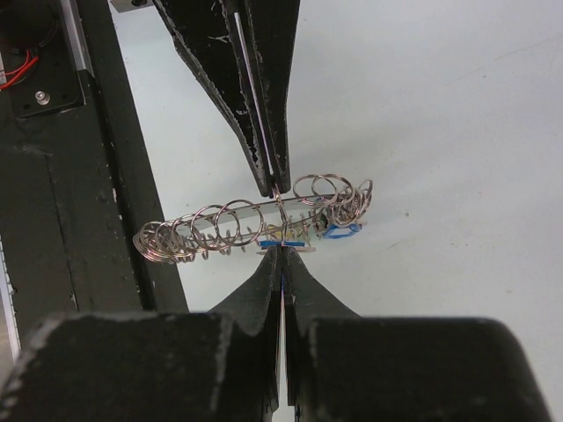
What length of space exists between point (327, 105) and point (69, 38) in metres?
0.305

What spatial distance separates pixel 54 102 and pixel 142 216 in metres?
0.161

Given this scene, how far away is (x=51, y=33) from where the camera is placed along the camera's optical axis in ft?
1.250

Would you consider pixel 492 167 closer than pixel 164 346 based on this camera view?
No

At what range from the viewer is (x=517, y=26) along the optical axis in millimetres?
421

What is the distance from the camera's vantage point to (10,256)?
346mm

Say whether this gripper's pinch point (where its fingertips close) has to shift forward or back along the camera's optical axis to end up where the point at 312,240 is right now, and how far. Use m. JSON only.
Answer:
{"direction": "forward", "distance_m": 0.215}

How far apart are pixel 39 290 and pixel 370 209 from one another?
1.156 ft

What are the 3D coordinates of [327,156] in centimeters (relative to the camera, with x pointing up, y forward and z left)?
(6.3, 38.2, -4.7)

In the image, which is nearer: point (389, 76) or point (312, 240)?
point (312, 240)

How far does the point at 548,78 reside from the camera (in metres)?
0.410

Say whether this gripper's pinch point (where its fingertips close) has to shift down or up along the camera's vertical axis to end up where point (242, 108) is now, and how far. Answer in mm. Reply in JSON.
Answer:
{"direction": "up", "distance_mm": 57}

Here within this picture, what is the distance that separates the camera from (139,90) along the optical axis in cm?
38.7

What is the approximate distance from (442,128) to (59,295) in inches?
17.75

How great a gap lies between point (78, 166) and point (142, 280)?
14.1cm

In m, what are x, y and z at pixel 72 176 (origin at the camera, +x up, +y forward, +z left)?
(0.039, 0.361, 0.226)

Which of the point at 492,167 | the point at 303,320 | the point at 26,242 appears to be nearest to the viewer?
the point at 303,320

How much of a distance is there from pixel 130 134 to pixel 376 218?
28.7cm

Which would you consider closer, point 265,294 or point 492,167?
point 265,294

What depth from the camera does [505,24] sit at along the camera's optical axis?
0.421 m

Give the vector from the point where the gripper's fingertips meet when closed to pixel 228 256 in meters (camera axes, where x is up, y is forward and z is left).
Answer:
(-0.028, 0.209, 0.058)

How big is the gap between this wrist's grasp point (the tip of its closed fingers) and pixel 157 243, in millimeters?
106

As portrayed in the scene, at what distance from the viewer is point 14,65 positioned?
37.8 centimetres

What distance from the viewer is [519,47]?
1.366 feet

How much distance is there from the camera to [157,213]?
365 mm

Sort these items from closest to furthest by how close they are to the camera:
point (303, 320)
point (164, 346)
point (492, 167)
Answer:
point (164, 346), point (303, 320), point (492, 167)

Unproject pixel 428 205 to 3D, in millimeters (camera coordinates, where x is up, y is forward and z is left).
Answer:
(9, 381, -159)
